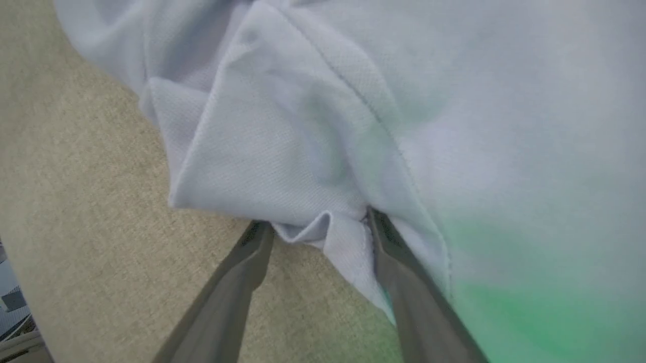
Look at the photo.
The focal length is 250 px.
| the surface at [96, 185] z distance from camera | 10.1 cm |
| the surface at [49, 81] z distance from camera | 10.9 cm |
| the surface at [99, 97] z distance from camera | 10.7 cm |
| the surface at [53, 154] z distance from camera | 10.4 cm |
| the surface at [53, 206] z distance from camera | 10.3 cm |
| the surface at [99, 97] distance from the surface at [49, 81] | 3.0 cm |
